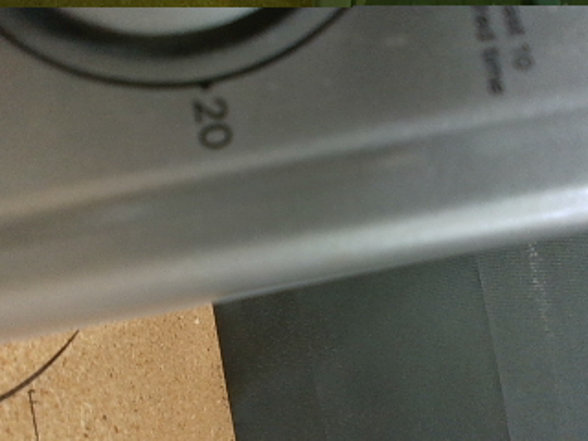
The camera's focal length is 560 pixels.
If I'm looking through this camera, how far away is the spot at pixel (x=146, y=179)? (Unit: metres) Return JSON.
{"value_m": 0.046}
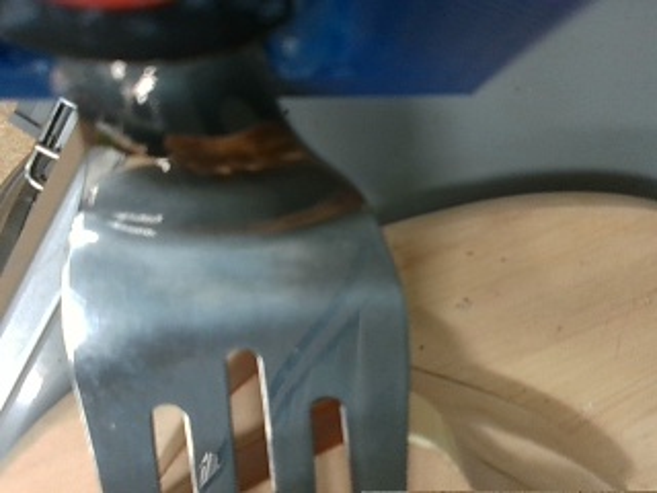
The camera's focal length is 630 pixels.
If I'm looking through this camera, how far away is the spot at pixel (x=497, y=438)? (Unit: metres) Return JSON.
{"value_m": 0.122}
